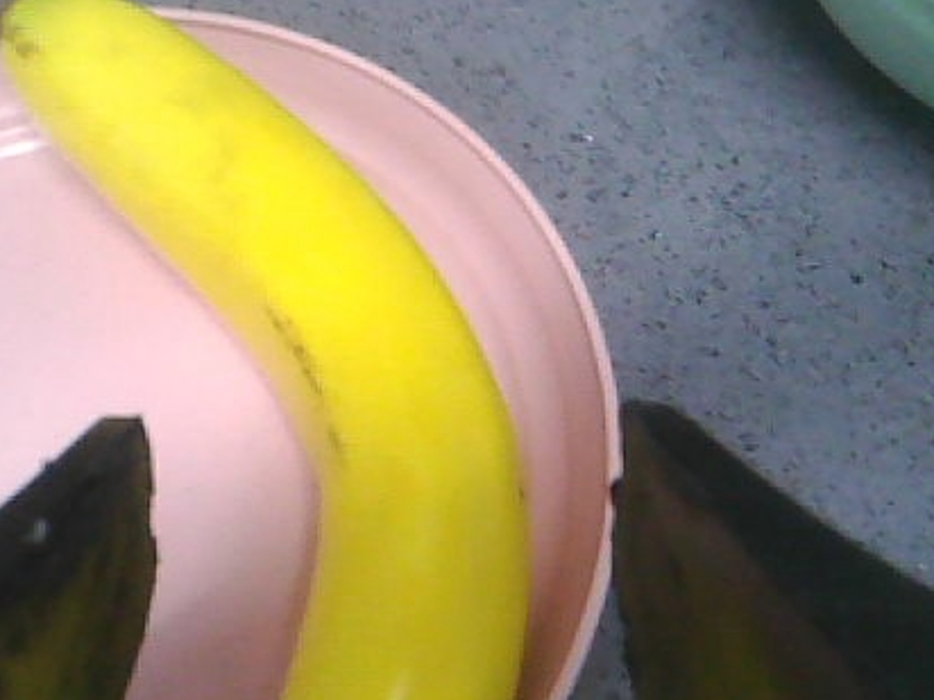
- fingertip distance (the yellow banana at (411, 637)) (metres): 0.057
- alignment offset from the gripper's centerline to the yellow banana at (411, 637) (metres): 0.006 right, 0.043 down
